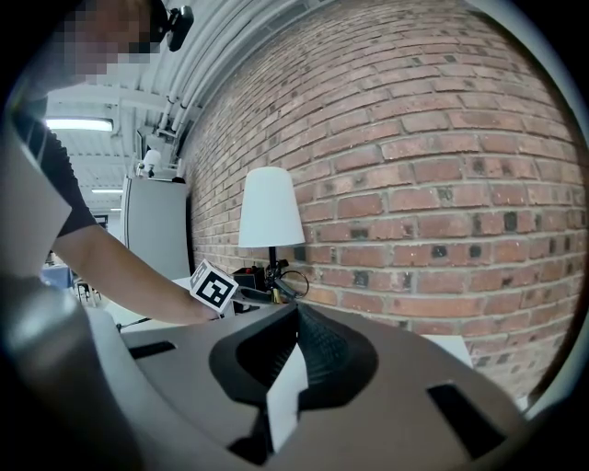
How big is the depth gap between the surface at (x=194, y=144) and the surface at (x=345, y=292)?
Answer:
Depth difference is 85.7 cm.
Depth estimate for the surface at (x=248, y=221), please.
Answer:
28.7 cm, roughly.
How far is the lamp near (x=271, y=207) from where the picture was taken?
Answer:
28.0 cm, roughly.
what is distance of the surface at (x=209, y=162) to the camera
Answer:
Estimated at 84.9 cm.
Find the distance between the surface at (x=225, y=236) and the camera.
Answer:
The surface at (x=225, y=236) sits about 70.7 cm away.
